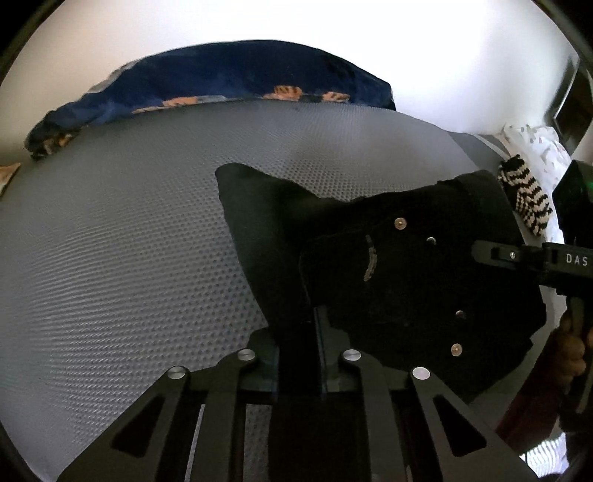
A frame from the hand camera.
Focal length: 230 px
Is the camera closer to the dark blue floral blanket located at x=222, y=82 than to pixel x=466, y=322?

no

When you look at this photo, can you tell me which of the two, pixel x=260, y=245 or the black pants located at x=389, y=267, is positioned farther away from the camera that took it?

the black pants located at x=389, y=267

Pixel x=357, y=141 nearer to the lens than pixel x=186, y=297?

no

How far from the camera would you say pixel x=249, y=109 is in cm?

about 32.2 centimeters

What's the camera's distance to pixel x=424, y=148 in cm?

about 37.3 centimeters

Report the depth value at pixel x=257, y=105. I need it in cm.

about 33.5 centimeters

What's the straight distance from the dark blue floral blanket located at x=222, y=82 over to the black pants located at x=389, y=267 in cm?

about 36.7 centimeters

